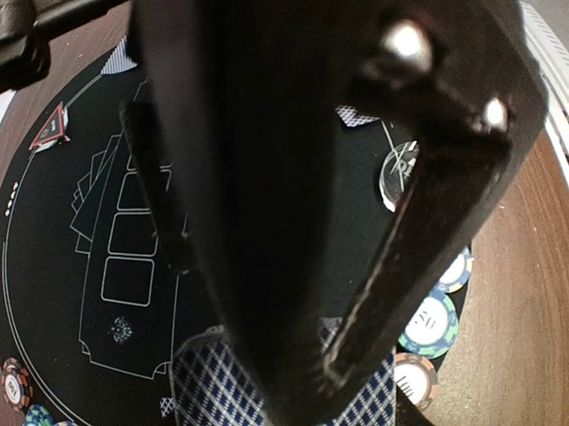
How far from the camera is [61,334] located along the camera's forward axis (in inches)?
7.13

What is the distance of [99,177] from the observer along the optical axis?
0.735 ft

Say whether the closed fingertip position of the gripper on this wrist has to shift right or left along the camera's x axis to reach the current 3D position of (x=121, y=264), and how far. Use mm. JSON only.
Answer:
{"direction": "left", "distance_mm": 127}

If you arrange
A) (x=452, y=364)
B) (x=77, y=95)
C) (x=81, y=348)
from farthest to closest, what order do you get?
(x=77, y=95)
(x=81, y=348)
(x=452, y=364)

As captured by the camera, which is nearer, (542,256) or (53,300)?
(542,256)

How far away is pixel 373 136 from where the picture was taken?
0.208 meters

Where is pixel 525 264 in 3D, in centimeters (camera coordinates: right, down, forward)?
(16.7, 3.0, 16.8)

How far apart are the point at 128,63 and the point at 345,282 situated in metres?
0.322

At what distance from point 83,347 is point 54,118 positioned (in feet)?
0.816

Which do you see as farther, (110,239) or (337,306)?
(110,239)

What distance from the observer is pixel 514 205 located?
0.601 ft

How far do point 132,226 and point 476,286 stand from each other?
24.8cm

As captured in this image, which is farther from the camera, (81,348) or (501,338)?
(81,348)

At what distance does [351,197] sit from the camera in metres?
0.194

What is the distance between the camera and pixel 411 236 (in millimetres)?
48

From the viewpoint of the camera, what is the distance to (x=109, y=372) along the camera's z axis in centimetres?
16.9

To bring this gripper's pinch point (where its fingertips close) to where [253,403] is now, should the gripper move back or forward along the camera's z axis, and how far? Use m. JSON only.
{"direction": "back", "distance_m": 0.036}

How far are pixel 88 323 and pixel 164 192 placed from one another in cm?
14.9

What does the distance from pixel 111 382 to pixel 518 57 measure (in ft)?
0.830

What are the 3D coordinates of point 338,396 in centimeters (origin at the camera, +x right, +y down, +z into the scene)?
(0.8, 3.2, 4.8)

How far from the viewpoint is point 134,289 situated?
0.188 metres

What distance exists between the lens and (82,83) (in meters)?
0.279

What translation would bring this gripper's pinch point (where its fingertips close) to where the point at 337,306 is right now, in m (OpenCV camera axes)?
(0.026, -0.002, 0.080)

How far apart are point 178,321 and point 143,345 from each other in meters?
0.033

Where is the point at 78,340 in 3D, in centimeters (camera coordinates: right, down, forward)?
(-16.5, 9.1, 17.8)

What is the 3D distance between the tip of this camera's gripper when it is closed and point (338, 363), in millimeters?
52

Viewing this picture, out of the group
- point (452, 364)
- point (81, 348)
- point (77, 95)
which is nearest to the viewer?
point (452, 364)
